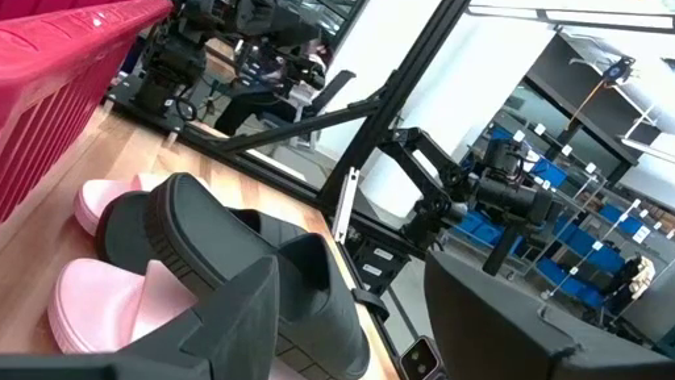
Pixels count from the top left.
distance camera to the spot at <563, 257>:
5.01 m.
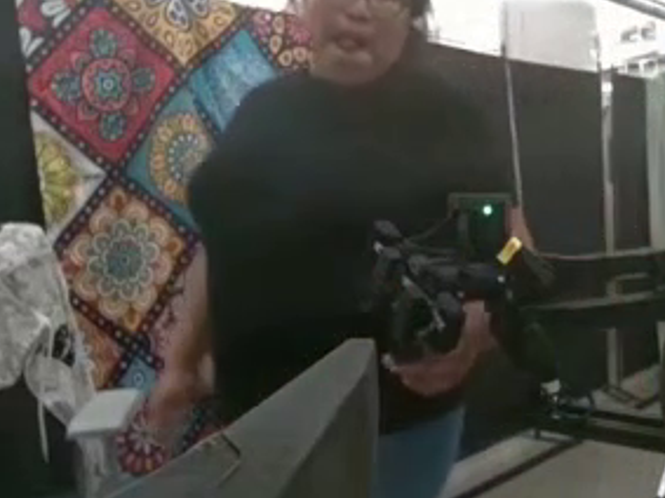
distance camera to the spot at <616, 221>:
3.43 m.
